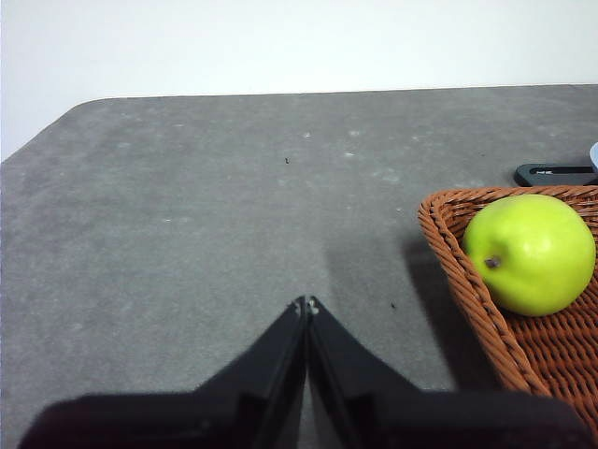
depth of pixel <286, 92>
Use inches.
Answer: Pixel <286, 92> has a depth from the camera of 29.2 inches.
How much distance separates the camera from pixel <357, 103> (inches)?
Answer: The distance from the camera to pixel <357, 103> is 27.0 inches.
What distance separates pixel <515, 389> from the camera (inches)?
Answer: From where the picture was taken, pixel <515, 389> is about 6.7 inches away.
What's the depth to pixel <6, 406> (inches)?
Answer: The camera is separated from pixel <6, 406> by 9.3 inches.
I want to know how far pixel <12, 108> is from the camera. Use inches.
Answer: Seen from the camera, pixel <12, 108> lies at a depth of 28.3 inches.
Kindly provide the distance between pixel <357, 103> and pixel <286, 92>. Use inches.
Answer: Straight-line distance, pixel <357, 103> to pixel <286, 92>: 5.3 inches.
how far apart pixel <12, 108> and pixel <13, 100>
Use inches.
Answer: Pixel <13, 100> lies at a distance from pixel <12, 108> of about 0.5 inches.
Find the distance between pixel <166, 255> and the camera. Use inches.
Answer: Measured from the camera, pixel <166, 255> is 13.8 inches away.
